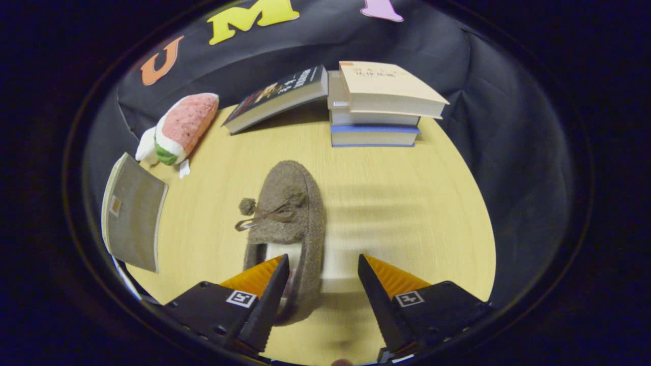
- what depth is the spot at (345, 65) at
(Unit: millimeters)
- Around 268 mm.
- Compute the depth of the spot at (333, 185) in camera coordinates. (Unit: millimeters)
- Around 235 mm.
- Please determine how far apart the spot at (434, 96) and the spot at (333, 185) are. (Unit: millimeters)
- Around 231 mm.
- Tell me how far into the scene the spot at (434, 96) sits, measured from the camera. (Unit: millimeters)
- Around 178 mm.
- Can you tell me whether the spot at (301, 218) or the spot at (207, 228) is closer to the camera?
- The spot at (301, 218).
